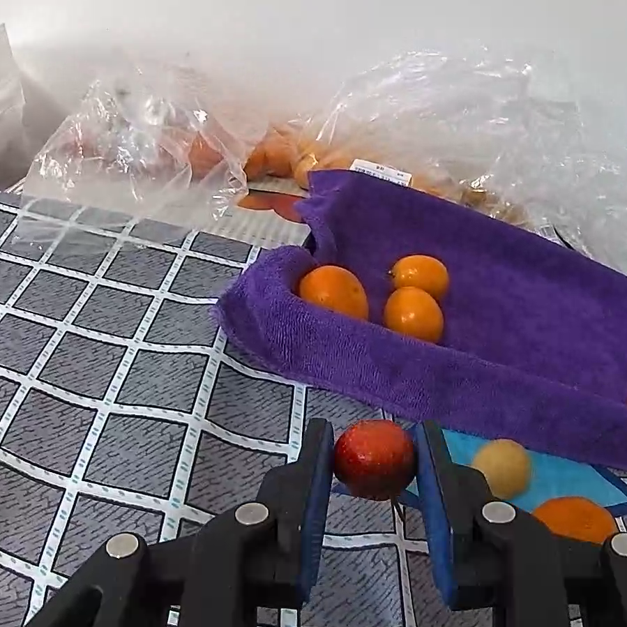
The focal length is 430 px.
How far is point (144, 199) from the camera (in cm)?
25.5
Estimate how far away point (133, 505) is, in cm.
12.4
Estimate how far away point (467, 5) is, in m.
0.365
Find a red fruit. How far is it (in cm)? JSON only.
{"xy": [374, 459], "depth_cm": 10.6}
